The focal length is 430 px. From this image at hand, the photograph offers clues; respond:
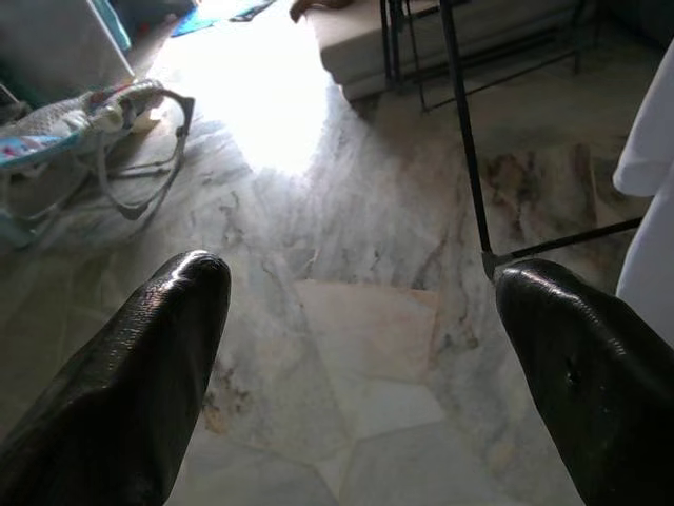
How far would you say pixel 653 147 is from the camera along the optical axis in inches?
19.60

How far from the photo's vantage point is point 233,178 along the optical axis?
1.330m

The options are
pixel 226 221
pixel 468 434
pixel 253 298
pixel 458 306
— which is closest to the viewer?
pixel 468 434

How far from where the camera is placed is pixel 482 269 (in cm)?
89.0

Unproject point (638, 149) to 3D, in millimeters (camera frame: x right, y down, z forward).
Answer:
(367, -126, 519)

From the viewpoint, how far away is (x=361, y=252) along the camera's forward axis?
1.004 m

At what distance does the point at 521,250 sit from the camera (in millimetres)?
851

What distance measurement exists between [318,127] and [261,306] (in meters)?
0.680

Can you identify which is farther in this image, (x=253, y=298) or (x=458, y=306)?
(x=253, y=298)

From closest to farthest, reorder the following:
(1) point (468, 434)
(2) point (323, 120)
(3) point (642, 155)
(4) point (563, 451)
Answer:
1. (4) point (563, 451)
2. (3) point (642, 155)
3. (1) point (468, 434)
4. (2) point (323, 120)

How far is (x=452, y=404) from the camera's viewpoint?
29.31 inches

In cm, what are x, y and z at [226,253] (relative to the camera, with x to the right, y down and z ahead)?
(-29.8, 0.5, 112.0)

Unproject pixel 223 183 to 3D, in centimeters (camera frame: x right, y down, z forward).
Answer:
(-36.2, -21.1, 132.3)

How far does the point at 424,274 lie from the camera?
921 millimetres

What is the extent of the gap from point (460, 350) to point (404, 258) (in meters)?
0.248

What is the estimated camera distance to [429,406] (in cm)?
75.3

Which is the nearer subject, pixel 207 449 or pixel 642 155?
pixel 642 155

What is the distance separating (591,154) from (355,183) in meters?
0.580

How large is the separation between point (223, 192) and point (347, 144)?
1.315 ft

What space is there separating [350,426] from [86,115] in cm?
139.2

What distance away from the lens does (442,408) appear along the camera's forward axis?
74.5 cm

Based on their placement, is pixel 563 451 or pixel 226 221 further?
pixel 226 221
